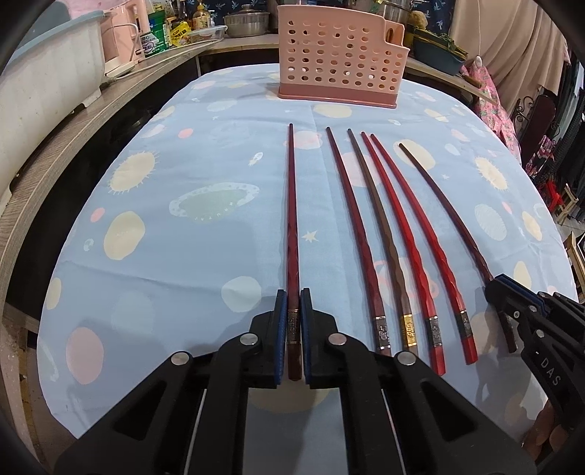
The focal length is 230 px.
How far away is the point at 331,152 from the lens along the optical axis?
0.668ft

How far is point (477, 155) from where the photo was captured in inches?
9.01

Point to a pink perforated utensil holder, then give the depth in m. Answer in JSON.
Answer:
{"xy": [336, 59], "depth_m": 0.225}

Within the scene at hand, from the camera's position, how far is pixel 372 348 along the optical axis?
0.368 ft

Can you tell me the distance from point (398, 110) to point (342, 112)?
0.105m

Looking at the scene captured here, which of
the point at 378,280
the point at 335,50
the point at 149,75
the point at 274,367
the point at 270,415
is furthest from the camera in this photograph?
the point at 149,75

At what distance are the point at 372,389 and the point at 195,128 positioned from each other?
0.290m

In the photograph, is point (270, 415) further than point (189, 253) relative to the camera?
No

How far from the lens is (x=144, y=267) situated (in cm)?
13.6

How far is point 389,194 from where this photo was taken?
0.567 ft

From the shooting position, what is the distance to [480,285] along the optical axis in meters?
0.129

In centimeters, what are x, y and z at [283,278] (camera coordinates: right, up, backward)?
(-0.6, -2.5, -13.6)

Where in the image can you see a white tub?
(44, 73)

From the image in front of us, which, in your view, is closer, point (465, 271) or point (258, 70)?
point (465, 271)

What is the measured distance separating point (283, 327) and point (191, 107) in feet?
1.081

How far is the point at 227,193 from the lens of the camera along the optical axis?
173mm

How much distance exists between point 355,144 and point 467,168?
151 mm

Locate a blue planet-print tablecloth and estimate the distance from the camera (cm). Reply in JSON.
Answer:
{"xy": [175, 154], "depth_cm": 20.6}

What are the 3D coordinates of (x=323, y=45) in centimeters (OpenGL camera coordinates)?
(3.9, 24.6, -20.9)

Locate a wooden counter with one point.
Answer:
[65,139]

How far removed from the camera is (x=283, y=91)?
0.903 ft
